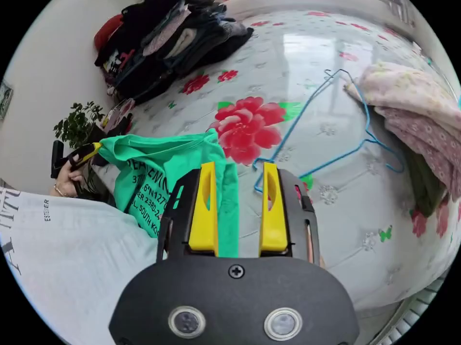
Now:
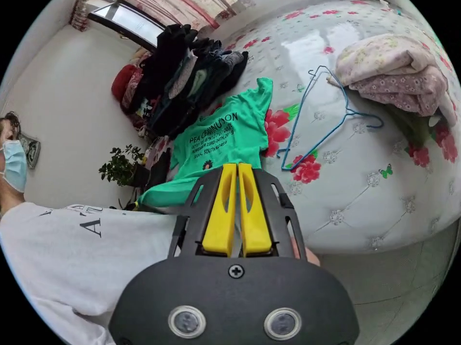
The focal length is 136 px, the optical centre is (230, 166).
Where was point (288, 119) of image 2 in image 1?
[282, 118]
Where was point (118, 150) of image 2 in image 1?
[79, 106]
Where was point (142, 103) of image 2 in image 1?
[111, 56]
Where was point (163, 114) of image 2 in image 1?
[132, 73]
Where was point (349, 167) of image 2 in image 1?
[349, 217]
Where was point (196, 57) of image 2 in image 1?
[188, 12]
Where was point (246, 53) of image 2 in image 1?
[251, 30]
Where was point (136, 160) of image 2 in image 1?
[94, 120]
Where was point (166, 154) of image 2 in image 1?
[125, 120]
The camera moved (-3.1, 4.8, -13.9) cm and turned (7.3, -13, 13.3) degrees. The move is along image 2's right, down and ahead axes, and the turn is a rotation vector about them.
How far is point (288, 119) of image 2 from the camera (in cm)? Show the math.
Match in image 1: (282, 118)
Lens distortion: too large to triangulate
Depth ≈ 41.4 cm
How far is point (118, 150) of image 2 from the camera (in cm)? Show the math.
Match in image 1: (79, 106)
Lens distortion: too large to triangulate
Depth ≈ 105.4 cm
